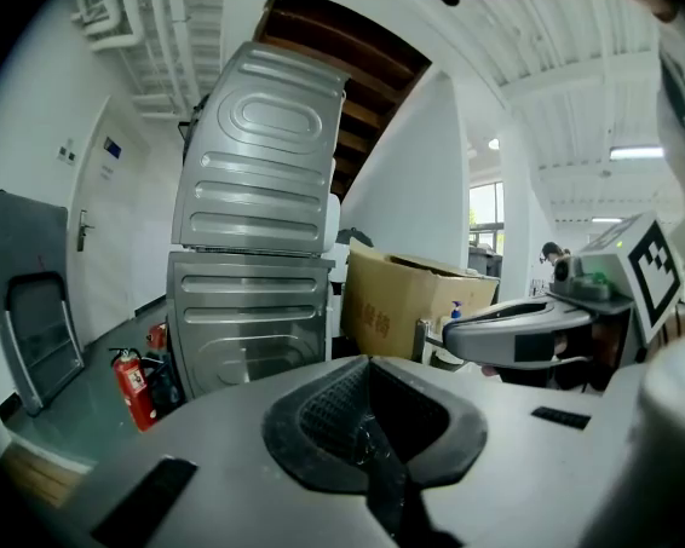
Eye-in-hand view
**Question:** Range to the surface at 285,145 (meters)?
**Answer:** Approximately 0.506 m.

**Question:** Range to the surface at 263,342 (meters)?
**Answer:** Approximately 0.553 m.

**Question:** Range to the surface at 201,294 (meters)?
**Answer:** Approximately 0.460 m.

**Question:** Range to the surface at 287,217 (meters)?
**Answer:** Approximately 0.546 m.

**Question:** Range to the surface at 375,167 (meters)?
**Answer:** Approximately 1.623 m.

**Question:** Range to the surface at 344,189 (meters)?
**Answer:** Approximately 1.953 m.

